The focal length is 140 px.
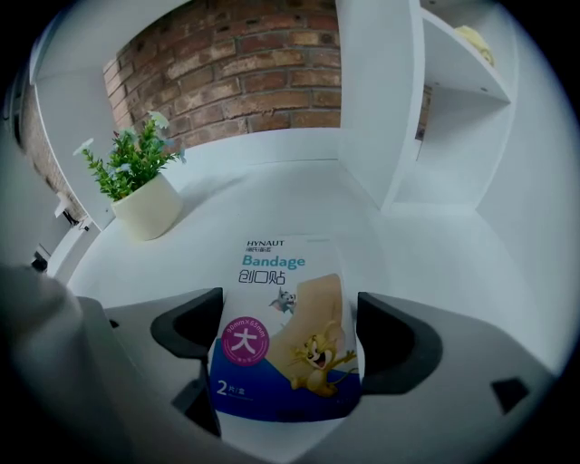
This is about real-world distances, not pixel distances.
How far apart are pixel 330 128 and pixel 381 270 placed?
0.328m

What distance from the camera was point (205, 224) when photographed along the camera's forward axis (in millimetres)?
182

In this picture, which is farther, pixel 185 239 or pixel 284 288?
pixel 185 239

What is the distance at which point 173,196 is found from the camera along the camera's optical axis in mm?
189

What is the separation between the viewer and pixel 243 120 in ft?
1.074

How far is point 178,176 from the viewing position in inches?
13.70

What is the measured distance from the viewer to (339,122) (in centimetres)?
32.7

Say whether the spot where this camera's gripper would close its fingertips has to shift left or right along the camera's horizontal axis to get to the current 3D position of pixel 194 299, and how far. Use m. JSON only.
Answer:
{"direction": "left", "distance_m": 0.048}

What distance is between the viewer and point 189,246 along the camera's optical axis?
0.506ft

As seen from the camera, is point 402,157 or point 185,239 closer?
point 402,157

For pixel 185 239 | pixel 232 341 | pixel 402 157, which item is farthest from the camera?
pixel 185 239

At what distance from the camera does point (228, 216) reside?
18.9cm

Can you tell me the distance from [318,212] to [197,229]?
0.171 metres

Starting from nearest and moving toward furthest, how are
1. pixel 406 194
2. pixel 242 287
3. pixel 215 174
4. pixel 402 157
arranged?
pixel 242 287
pixel 402 157
pixel 406 194
pixel 215 174

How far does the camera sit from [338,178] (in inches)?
9.56

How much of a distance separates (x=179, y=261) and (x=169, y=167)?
0.413 m

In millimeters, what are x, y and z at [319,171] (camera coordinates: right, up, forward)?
(70, 118, 271)

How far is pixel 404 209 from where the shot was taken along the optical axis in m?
0.168

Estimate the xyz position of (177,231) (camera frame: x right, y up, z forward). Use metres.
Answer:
(-0.166, -0.005, 0.176)

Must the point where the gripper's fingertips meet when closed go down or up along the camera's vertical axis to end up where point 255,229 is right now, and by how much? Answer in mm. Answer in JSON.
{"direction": "up", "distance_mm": 51}

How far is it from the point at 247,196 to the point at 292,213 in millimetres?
90

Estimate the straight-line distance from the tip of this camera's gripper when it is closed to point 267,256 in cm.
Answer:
3.1

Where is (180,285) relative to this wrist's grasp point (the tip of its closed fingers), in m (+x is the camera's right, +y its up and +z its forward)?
(-0.103, -0.008, 0.009)

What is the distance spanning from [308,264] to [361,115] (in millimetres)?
258

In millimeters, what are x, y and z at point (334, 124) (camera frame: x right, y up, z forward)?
(142, 303, 331)

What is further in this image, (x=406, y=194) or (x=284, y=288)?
(x=406, y=194)

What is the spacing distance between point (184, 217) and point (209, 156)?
8.78 inches
